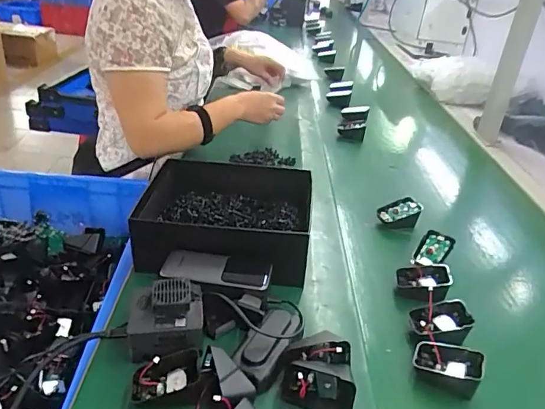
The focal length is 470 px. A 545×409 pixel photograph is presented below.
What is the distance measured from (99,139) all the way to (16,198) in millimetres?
225

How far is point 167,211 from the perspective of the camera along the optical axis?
72.5 centimetres

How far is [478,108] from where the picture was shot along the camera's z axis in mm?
1571

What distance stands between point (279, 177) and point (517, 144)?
0.825 metres

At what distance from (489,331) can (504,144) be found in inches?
19.87

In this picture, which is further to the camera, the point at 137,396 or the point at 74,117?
the point at 74,117

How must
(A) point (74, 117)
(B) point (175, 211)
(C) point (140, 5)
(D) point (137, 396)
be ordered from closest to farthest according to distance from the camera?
(D) point (137, 396)
(B) point (175, 211)
(C) point (140, 5)
(A) point (74, 117)

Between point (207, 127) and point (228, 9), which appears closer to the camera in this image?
point (207, 127)

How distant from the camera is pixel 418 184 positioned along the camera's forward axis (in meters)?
1.021

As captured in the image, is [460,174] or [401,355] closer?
[401,355]

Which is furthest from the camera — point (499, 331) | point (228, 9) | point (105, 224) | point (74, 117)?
point (228, 9)

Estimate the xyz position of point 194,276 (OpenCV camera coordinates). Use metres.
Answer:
(-0.093, 0.085, 0.554)

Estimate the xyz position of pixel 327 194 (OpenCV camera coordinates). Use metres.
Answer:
(0.102, -0.019, 0.859)

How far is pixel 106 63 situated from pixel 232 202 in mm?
367

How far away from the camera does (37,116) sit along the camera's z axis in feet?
5.117

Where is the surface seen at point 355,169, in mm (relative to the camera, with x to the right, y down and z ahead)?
(191, -81, 1074)

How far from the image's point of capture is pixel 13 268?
79.7 cm

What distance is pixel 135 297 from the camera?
521 millimetres

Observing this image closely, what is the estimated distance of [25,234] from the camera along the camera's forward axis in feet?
3.071

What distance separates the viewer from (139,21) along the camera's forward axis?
82.6 centimetres

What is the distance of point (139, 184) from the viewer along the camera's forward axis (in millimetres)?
906

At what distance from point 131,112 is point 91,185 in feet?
0.571

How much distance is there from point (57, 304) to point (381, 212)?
0.545m
